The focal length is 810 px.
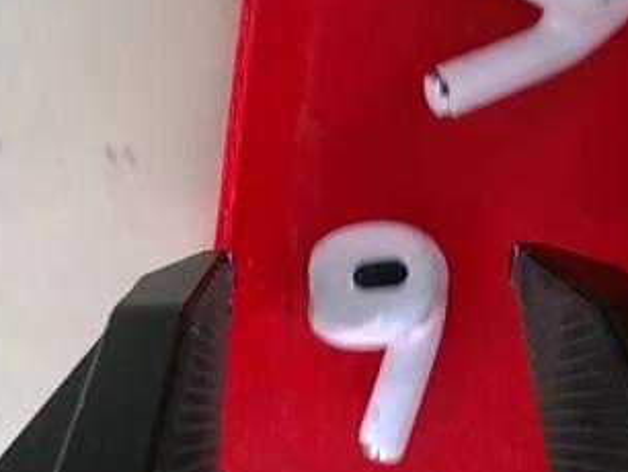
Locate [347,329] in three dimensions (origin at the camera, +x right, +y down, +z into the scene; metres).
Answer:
(0.005, 0.013, 0.113)

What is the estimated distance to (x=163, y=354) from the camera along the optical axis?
0.236ft

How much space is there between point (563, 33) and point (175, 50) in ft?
0.185

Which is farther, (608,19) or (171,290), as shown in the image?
(608,19)

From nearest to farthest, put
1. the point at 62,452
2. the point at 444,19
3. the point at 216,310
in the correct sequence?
the point at 62,452
the point at 216,310
the point at 444,19

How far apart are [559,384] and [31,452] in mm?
53

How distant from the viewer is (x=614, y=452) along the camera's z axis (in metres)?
0.071

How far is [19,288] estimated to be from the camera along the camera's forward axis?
0.127 m

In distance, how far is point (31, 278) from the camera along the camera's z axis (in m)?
0.127

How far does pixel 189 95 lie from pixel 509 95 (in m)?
0.048

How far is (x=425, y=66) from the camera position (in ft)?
0.390

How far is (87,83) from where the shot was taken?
12.2 cm

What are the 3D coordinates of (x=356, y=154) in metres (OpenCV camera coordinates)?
(0.006, -0.012, 0.120)

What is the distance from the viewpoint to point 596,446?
0.075 metres

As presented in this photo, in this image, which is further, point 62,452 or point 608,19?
point 608,19

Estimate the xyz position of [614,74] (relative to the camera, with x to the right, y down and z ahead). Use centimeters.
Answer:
(4.5, -2.4, 12.0)

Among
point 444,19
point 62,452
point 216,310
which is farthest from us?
point 444,19

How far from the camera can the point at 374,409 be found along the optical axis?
11.9 centimetres

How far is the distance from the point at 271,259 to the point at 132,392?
0.181 ft

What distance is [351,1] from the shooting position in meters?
0.116

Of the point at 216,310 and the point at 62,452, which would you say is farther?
the point at 216,310

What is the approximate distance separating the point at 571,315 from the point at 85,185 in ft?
0.250
